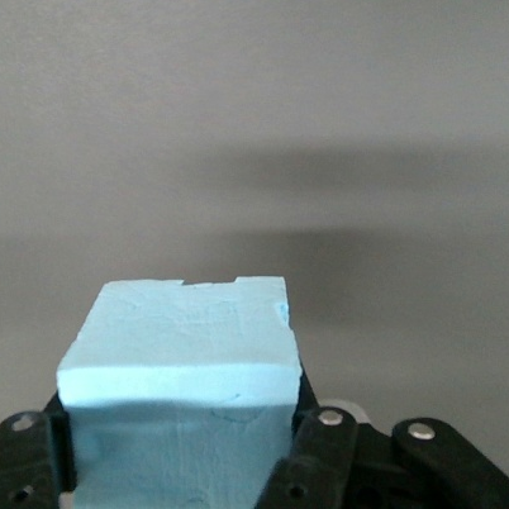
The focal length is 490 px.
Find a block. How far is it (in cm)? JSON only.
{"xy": [177, 375], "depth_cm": 11.5}
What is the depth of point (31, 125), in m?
0.327
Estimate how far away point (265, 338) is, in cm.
12.6
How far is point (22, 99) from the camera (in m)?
0.323
